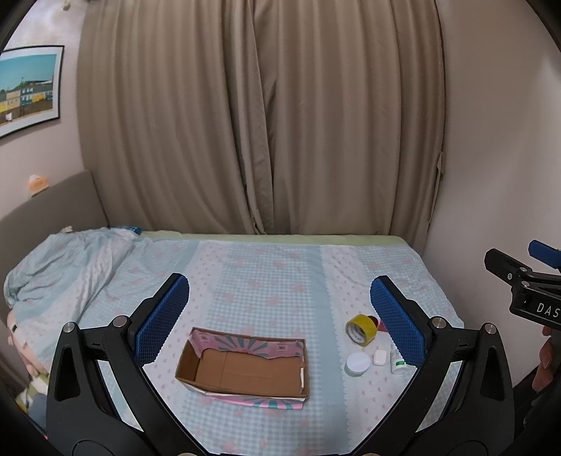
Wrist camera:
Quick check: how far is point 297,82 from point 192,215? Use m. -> They're about 0.849 meters apart.
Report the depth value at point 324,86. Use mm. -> About 783 millimeters from the camera.
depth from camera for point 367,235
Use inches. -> 44.4 inches, roughly.
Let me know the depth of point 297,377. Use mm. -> Close to 499 millimeters.
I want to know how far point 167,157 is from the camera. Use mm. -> It's 953 millimeters away.
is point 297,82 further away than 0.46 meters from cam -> Yes.
